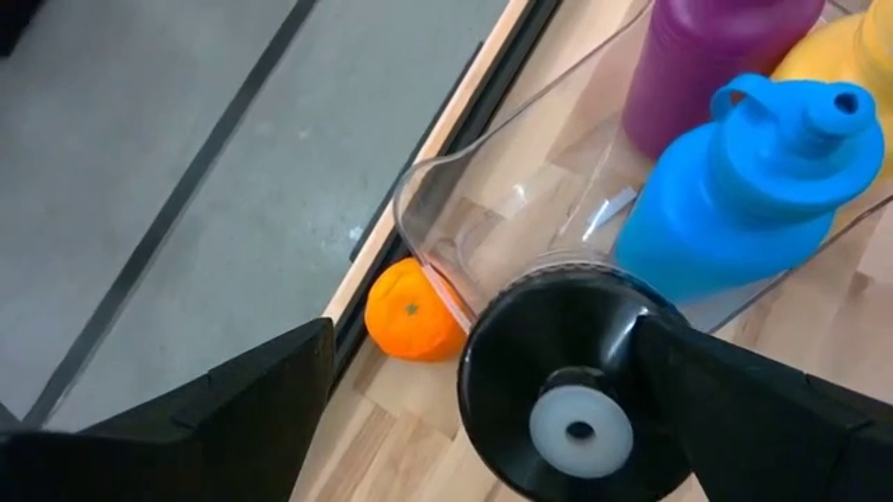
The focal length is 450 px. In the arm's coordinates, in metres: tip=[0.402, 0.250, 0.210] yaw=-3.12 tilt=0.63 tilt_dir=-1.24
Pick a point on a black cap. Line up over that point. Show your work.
Black cap: pixel (525, 352)
Where the gripper would land: (497, 336)
Offset right in the picture ≈ 0.007 m
Offset up in the picture ≈ -0.004 m
Picture right, in the arm's axes = (cos(yaw), sin(yaw)) = (cos(-3.12), sin(-3.12)) = (-1.000, -0.022)
Picture up, in the arm's axes = (-sin(yaw), cos(yaw)) = (0.022, -1.000)
Move = offset right × picture right + offset up × picture up = 0.007 × (-1.000, -0.022) + (-0.004) × (0.022, -1.000) = (-0.007, 0.004) m
Goal = tip + move = (0.402, 0.250) + (-0.007, 0.004) = (0.395, 0.254) m
Length of the move = √((-0.007)² + 0.004²) = 0.008 m
Lined up before the move (within 0.02 m)? 0.008 < 0.02, so yes
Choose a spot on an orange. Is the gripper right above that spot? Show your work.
Orange: pixel (406, 310)
Where the gripper would land: (497, 336)
Offset right in the picture ≈ -0.079 m
Offset up in the picture ≈ 0.030 m
Picture right, in the arm's axes = (cos(yaw), sin(yaw)) = (cos(-3.12), sin(-3.12)) = (-1.000, -0.022)
Picture up, in the arm's axes = (-sin(yaw), cos(yaw)) = (0.022, -1.000)
Move = offset right × picture right + offset up × picture up = -0.079 × (-1.000, -0.022) + 0.030 × (0.022, -1.000) = (0.080, -0.028) m
Goal = tip + move = (0.402, 0.250) + (0.080, -0.028) = (0.482, 0.222) m
Length of the move = √(0.080² + (-0.028)²) = 0.085 m
Lined up (within 0.02 m)? 0.085 ≥ 0.02, so no
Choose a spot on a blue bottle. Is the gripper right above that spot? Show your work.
Blue bottle: pixel (740, 197)
Where the gripper would land: (497, 336)
Offset right in the picture ≈ 0.079 m
Offset up in the picture ≈ 0.048 m
Picture right, in the arm's axes = (cos(yaw), sin(yaw)) = (cos(-3.12), sin(-3.12)) = (-1.000, -0.022)
Picture up, in the arm's axes = (-sin(yaw), cos(yaw)) = (0.022, -1.000)
Move = offset right × picture right + offset up × picture up = 0.079 × (-1.000, -0.022) + 0.048 × (0.022, -1.000) = (-0.078, -0.050) m
Goal = tip + move = (0.402, 0.250) + (-0.078, -0.050) = (0.324, 0.200) m
Length of the move = √((-0.078)² + (-0.050)²) = 0.093 m
Lined up (within 0.02 m)? 0.093 ≥ 0.02, so no
